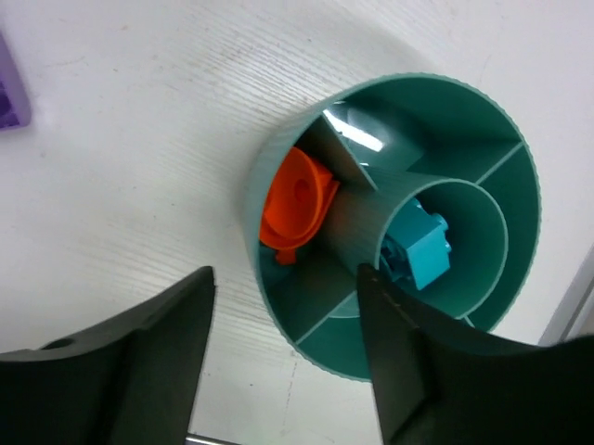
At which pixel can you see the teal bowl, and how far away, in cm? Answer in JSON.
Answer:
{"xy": [445, 94], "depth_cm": 17.8}

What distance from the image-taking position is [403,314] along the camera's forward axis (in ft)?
0.296

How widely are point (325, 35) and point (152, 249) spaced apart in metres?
0.177

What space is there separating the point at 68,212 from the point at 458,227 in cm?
22.3

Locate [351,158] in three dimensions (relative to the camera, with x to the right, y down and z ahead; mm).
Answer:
(24, -31, 167)

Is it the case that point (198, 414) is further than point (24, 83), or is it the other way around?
point (198, 414)

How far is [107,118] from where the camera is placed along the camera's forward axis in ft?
0.702

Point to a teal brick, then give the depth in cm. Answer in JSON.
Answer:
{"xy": [422, 254], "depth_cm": 15.8}

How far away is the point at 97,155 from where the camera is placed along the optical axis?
0.217m

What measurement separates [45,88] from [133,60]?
5.0 centimetres

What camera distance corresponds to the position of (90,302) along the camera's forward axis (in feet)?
0.768

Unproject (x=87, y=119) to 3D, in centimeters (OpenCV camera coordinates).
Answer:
(-12.3, -6.2, 21.2)

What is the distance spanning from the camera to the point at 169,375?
0.314 feet

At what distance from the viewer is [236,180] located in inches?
9.43

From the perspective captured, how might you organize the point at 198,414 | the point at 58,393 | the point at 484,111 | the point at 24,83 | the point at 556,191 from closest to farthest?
the point at 58,393 → the point at 484,111 → the point at 24,83 → the point at 198,414 → the point at 556,191

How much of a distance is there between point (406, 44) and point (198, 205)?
17.7 centimetres

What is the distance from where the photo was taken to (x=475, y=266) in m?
0.173

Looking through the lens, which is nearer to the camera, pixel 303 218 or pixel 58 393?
pixel 58 393

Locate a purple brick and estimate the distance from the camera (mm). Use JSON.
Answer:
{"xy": [7, 97], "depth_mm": 182}

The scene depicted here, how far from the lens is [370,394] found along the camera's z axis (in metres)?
0.302
